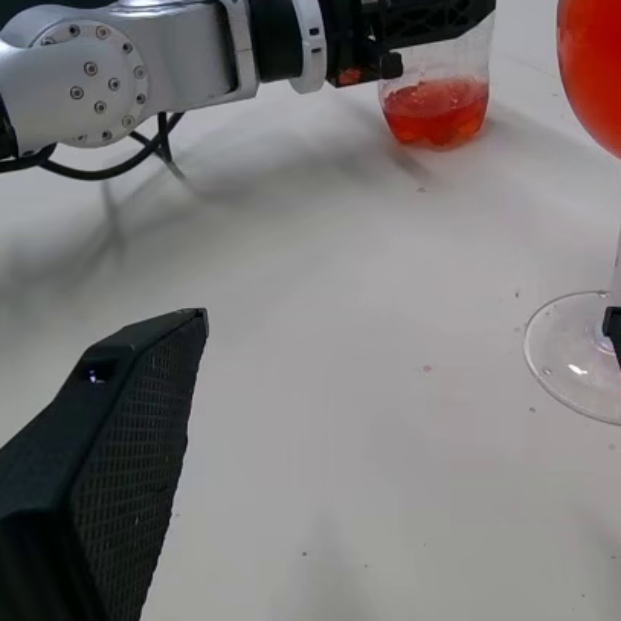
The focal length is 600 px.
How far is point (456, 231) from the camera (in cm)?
30.8
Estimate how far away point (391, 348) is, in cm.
25.1
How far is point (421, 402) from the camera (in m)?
0.228
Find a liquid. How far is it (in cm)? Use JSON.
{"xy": [435, 115], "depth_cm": 36.7}
